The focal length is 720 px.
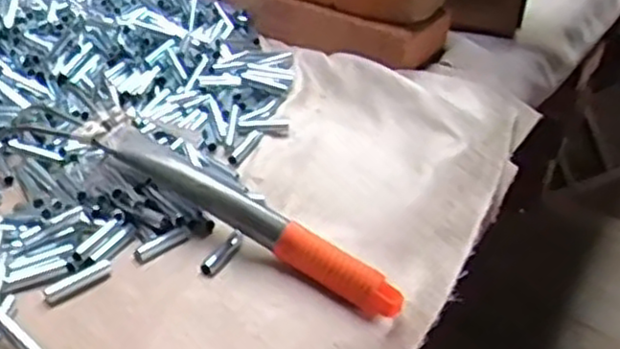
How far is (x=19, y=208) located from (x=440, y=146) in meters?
0.350

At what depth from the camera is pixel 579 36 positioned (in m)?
1.049

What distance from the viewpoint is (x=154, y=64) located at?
26.69 inches

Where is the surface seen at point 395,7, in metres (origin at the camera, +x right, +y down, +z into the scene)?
(0.084, -0.169, 0.735)

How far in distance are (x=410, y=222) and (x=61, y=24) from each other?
382mm

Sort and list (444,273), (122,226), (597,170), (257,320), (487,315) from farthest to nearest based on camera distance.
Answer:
(597,170) > (487,315) > (444,273) > (122,226) > (257,320)

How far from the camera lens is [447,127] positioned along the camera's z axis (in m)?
0.660

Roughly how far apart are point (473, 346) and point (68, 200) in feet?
2.561

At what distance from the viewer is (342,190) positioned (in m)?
0.571

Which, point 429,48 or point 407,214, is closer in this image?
point 407,214

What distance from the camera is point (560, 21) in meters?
0.982

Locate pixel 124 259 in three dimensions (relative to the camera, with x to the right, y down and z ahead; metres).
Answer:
(-0.125, 0.057, 0.476)

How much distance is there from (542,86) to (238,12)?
0.359m

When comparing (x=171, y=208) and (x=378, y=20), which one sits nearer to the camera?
(x=171, y=208)

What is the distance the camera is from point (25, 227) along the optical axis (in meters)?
0.469

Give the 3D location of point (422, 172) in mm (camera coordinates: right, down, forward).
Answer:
(89, -3, 601)

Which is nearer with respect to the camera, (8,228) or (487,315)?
(8,228)

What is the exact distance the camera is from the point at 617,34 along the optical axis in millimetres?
1817

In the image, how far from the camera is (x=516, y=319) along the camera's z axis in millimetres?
1199

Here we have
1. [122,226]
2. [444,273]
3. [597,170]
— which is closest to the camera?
[122,226]

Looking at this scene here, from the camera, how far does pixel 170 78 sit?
0.667m

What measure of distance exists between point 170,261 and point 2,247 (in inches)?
4.39

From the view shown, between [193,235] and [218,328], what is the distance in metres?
0.091
